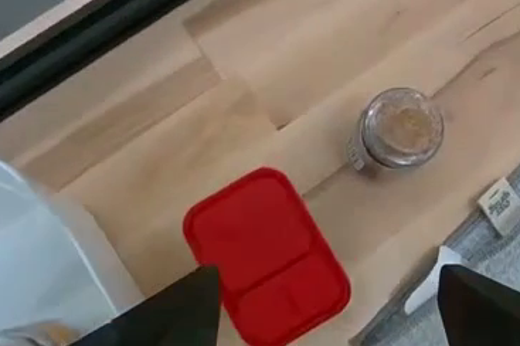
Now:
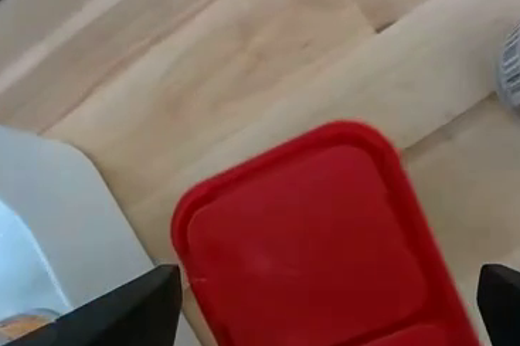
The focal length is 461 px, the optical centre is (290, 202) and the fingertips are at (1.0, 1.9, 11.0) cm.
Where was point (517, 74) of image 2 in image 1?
[354, 153]
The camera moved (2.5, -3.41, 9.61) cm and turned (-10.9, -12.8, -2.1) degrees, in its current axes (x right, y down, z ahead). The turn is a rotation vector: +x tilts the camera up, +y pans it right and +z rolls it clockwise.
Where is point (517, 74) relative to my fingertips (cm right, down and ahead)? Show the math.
Match in image 1: (354, 153)
Lens distortion: small
Without the rotation = (354, 153) rotated by (10.9, 12.8, 2.1) degrees = (473, 60)
Shift in x = 473 - 517 = -44 px
Pixels from centre = 473 - 290 = 183 px
Depth = (focal length * move right - pixels from centre * move ahead) / shift = (461 * 2.5 - 183 * 9.61) / (-44) = (1152.5 - 1758.63) / (-44) = -606.13 / (-44) = 13.8 cm
Right of the camera = (x - centre x) * depth / focal length = (517 - 290) * 13.8 / 461 = 6.8 cm
Down from the camera = (y - centre y) * depth / focal length = (74 - 202) * 13.8 / 461 = -3.8 cm
From the fingertips = (right, down, depth) - fingertips = (6.8, -3.8, 13.8) - (1.0, 1.9, 11.0) = (5.8, -5.7, 2.8) cm
Between the fingers? no
